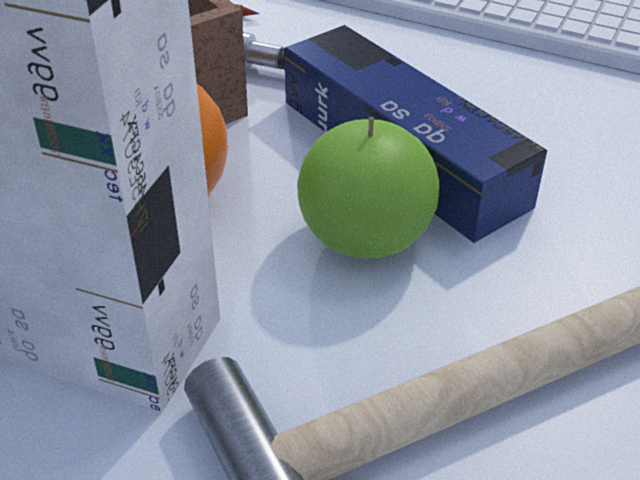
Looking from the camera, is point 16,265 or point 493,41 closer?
point 16,265

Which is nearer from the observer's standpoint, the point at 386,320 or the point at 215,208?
the point at 386,320

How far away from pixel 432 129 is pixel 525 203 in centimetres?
6.6

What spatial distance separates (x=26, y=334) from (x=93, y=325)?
4.3 cm

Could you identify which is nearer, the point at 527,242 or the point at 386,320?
the point at 386,320

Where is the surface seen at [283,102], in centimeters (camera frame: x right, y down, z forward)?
(-2.4, -9.1, 58.8)

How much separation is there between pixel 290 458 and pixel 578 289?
0.19m

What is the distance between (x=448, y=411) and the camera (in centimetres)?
37.7

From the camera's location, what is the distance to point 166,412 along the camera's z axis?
0.40m

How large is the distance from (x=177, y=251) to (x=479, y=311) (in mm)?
161

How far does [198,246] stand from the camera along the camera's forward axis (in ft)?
1.29

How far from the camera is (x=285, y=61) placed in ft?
1.85

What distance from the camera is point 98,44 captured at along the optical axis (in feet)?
0.91

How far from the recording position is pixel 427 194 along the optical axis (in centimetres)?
44.3

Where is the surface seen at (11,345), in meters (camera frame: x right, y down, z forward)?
(-0.142, 0.048, 0.409)

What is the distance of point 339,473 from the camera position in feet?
1.20

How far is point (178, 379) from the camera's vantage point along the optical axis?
0.41 metres
